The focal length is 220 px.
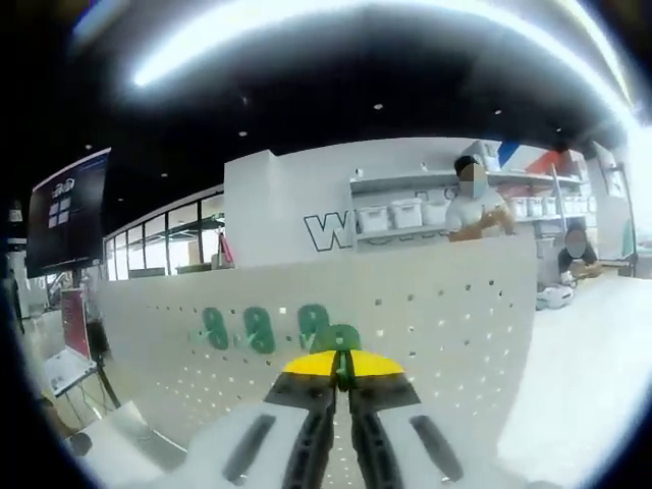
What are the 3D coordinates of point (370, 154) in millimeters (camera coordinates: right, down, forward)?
(406, -1251, 2594)

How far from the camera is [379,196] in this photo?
247.9 cm

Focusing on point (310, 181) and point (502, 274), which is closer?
point (502, 274)

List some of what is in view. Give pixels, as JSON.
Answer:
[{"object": "person", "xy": [474, 204]}]

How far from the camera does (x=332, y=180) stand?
2664mm

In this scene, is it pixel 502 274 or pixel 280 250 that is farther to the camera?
pixel 280 250

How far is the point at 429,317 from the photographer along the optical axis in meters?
0.156

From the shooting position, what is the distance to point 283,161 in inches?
107.83

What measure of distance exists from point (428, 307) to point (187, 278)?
0.225m

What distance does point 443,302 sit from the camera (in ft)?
0.510

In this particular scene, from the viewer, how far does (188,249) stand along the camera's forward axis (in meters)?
3.469

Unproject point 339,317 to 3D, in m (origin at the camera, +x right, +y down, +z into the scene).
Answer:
(0.000, 0.052, 0.163)

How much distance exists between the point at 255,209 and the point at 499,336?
9.189ft

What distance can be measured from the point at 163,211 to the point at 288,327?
524.3 centimetres

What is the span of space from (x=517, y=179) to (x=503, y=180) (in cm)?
24.8

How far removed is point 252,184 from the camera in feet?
8.521

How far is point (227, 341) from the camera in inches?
6.81

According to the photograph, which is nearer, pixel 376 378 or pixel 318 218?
pixel 376 378
